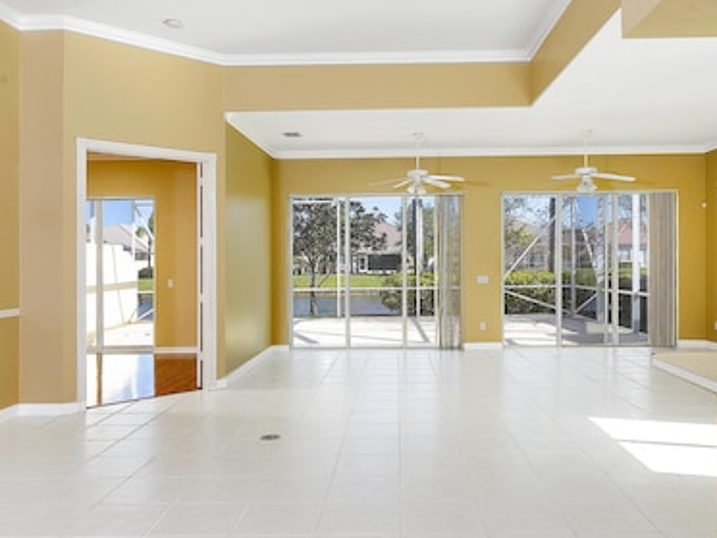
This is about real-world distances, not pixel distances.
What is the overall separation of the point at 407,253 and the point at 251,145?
9.07 ft

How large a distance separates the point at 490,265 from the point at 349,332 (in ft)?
7.51

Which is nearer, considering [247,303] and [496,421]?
[496,421]

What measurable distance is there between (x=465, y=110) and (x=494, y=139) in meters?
1.76

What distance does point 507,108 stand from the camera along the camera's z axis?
19.8 ft

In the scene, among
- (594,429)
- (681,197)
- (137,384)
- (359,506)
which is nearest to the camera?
(359,506)

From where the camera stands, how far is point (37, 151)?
5.26m

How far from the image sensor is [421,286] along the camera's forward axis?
888 centimetres

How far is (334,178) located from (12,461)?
573 centimetres

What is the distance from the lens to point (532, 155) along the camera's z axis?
859cm

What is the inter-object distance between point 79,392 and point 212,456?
1.92 meters

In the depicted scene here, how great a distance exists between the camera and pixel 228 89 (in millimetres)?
6207

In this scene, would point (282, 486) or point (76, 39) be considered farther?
point (76, 39)

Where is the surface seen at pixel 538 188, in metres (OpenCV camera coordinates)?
(2.62, -1.17, 8.59)

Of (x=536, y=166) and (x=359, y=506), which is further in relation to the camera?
(x=536, y=166)

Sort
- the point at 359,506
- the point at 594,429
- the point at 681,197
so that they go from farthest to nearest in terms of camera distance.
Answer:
the point at 681,197 → the point at 594,429 → the point at 359,506

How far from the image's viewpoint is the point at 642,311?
874 centimetres

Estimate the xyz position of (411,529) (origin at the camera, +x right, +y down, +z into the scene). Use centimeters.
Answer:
(26, 125, 292)

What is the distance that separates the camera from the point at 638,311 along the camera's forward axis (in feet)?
28.8

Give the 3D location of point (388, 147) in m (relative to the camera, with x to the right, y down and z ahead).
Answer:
(0.44, -1.72, 8.52)

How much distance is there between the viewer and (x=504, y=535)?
283 cm

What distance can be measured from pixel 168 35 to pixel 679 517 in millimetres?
5440

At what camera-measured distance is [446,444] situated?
4238mm
